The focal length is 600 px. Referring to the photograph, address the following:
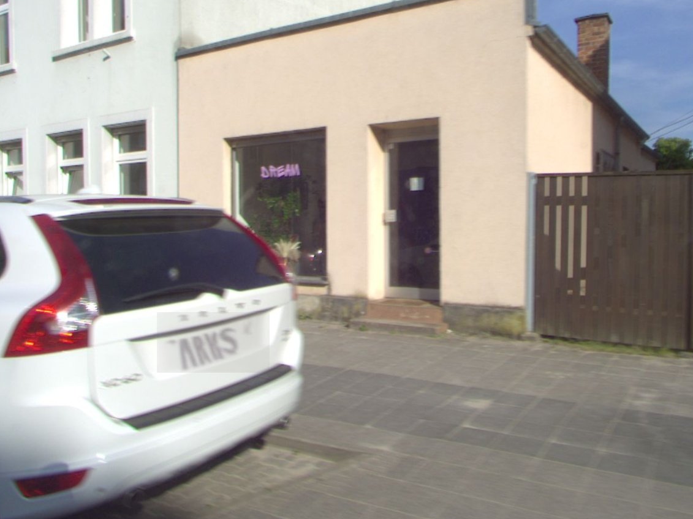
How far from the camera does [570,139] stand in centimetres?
819

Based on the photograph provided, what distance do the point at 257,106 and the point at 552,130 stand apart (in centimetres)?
407

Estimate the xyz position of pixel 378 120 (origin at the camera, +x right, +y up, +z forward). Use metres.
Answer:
(0.41, 1.68, 7.48)

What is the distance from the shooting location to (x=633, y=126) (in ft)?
39.8

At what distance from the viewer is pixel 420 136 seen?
7.63 meters

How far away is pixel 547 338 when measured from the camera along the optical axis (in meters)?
6.60

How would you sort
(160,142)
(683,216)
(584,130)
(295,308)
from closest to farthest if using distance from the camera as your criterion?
(295,308) < (683,216) < (584,130) < (160,142)

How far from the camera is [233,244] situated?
328 cm

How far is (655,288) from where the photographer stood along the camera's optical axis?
19.4ft

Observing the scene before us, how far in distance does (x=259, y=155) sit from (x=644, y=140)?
30.9ft

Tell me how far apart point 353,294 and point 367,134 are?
78.1 inches

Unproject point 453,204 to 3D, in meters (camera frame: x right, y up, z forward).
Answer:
(1.26, 0.62, 7.04)

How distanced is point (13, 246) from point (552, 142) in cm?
642

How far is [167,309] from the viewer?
2620mm

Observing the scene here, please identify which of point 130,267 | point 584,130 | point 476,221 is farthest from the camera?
point 584,130

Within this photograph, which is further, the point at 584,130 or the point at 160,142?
the point at 160,142

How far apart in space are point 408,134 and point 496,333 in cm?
267

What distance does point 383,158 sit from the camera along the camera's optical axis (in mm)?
7926

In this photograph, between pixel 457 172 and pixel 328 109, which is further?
pixel 328 109

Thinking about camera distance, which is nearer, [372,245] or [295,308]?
[295,308]

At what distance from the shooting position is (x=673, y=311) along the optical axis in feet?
19.2

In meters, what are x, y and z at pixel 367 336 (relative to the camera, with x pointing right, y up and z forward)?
(0.25, -0.87, 7.15)

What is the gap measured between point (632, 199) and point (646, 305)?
1022mm
